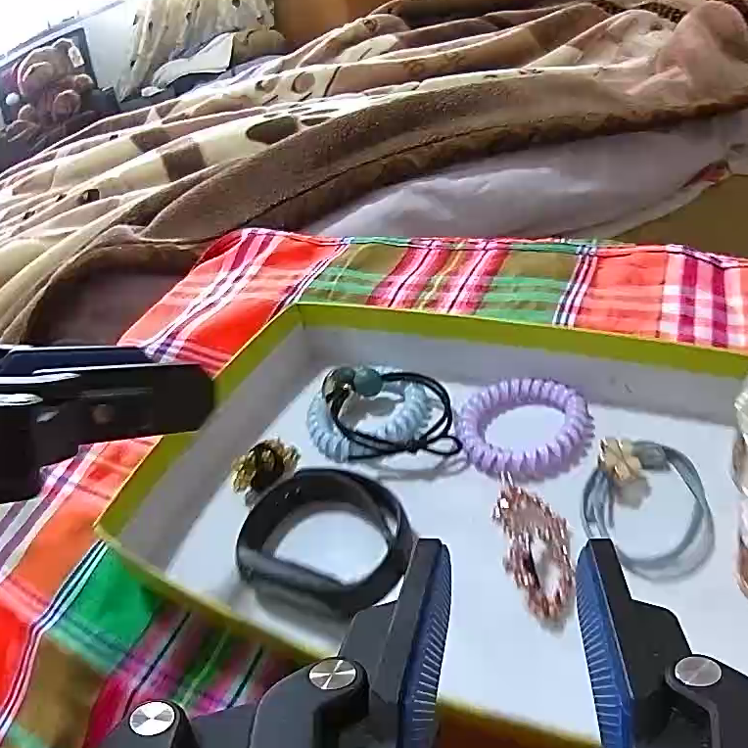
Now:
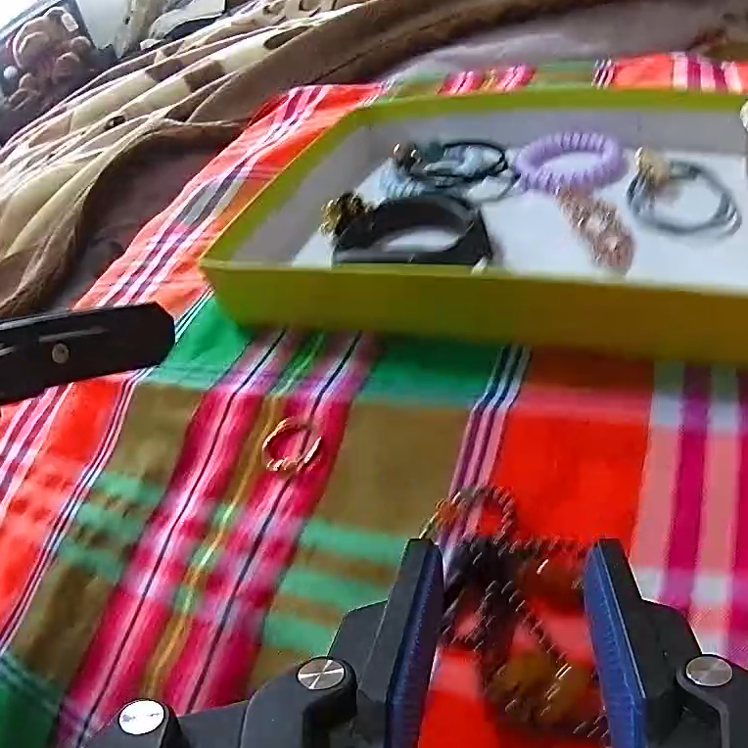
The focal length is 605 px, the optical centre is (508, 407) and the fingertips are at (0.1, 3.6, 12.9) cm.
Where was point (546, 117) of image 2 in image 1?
[507, 354]
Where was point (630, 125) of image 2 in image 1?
[602, 376]
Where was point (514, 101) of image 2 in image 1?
[471, 327]
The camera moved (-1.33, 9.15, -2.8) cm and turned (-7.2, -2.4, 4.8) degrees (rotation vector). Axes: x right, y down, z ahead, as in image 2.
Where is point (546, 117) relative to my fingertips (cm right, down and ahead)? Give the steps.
In image 1: (507, 354)
Lens distortion: too large to triangulate
Depth by eye ≈ 27.8 cm
Right of the camera ≈ 1.9 cm
Down from the camera ≈ -14.5 cm
From the fingertips = (right, down, depth) - fingertips = (1.9, -14.5, 27.8) - (0.1, 3.6, 12.9) = (1.8, -18.1, 14.9) cm
Is that point where the fingertips would close? no
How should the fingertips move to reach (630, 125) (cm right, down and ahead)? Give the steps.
In image 1: (602, 376)
Lens distortion: too large to triangulate
Depth by eye ≈ 26.8 cm
Right of the camera ≈ 5.9 cm
Down from the camera ≈ -13.8 cm
From the fingertips = (right, down, depth) - fingertips = (5.9, -13.8, 26.8) - (0.1, 3.6, 12.9) = (5.8, -17.4, 13.9) cm
Is that point where the fingertips would close? no
